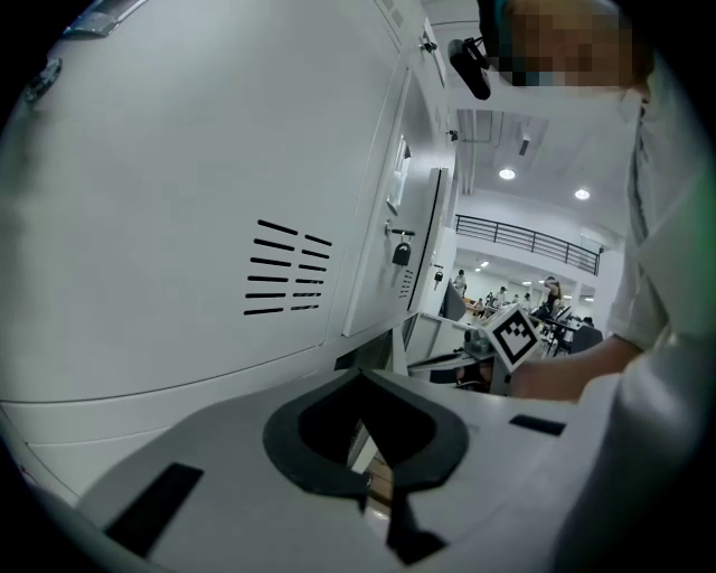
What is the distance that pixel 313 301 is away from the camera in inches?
5.61

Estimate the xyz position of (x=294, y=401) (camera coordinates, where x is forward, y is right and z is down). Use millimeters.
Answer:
(60, -26, 48)

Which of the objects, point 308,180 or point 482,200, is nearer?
point 308,180

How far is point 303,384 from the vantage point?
0.08m

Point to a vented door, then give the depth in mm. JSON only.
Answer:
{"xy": [284, 280], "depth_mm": 113}

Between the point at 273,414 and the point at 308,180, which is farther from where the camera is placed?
the point at 308,180

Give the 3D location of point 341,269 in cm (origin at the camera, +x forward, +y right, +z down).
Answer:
(16.3, -1.6, -1.7)

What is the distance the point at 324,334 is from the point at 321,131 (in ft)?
0.58

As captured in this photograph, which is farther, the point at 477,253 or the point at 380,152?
the point at 477,253

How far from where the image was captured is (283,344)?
0.12 metres

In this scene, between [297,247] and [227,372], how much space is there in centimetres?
9.8

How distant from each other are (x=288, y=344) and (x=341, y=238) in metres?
0.10

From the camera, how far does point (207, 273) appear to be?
0.07 m

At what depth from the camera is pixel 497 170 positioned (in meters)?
3.73

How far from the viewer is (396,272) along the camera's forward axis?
0.931 feet

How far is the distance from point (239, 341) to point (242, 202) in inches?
3.32

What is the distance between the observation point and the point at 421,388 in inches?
2.90

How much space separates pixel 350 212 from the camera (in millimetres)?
150
